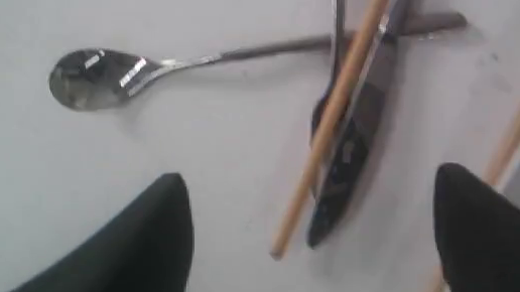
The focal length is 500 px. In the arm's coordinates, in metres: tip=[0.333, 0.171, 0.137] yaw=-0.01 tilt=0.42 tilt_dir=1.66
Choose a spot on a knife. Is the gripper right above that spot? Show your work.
Knife: at (347, 154)
Going straight down, the gripper lands at: (308, 179)
Gap right in the picture: about 0.019 m
Gap up in the picture: about 0.012 m
Picture right, in the arm's axes = (cos(yaw), sin(yaw)) = (cos(-0.01), sin(-0.01)) = (1.000, -0.010)
Picture up, in the arm's axes = (-sin(yaw), cos(yaw)) = (0.010, 1.000)
Move = gap right * picture right + gap up * picture up = 0.019 * (1.000, -0.010) + 0.012 * (0.010, 1.000) = (0.019, 0.012) m
Goal = tip + move = (0.333, 0.171) + (0.019, 0.012) = (0.352, 0.183) m
Distance to move = sqrt(0.019^2 + 0.012^2) = 0.022 m
Lined up (within 0.02 m)? 0.022 >= 0.02, so no
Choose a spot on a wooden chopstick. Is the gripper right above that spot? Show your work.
Wooden chopstick: at (350, 71)
Going straight down, the gripper lands at: (308, 179)
Gap right in the picture: about 0.020 m
Gap up in the picture: about 0.054 m
Picture right, in the arm's axes = (cos(yaw), sin(yaw)) = (cos(-0.01), sin(-0.01)) = (1.000, -0.010)
Picture up, in the arm's axes = (-sin(yaw), cos(yaw)) = (0.010, 1.000)
Move = gap right * picture right + gap up * picture up = 0.020 * (1.000, -0.010) + 0.054 * (0.010, 1.000) = (0.021, 0.054) m
Goal = tip + move = (0.333, 0.171) + (0.021, 0.054) = (0.354, 0.225) m
Distance to move = sqrt(0.021^2 + 0.054^2) = 0.058 m
Lined up (within 0.02 m)? 0.058 >= 0.02, so no
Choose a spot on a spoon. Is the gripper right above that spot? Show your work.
Spoon: at (98, 76)
Going straight down, the gripper lands at: (308, 179)
Gap right in the picture: about -0.112 m
Gap up in the picture: about 0.051 m
Picture right, in the arm's axes = (cos(yaw), sin(yaw)) = (cos(-0.01), sin(-0.01)) = (1.000, -0.010)
Picture up, in the arm's axes = (-sin(yaw), cos(yaw)) = (0.010, 1.000)
Move = gap right * picture right + gap up * picture up = -0.112 * (1.000, -0.010) + 0.051 * (0.010, 1.000) = (-0.111, 0.052) m
Goal = tip + move = (0.333, 0.171) + (-0.111, 0.052) = (0.222, 0.223) m
Distance to move = sqrt((-0.111)^2 + 0.052^2) = 0.123 m
Lined up (within 0.02 m)? 0.123 >= 0.02, so no
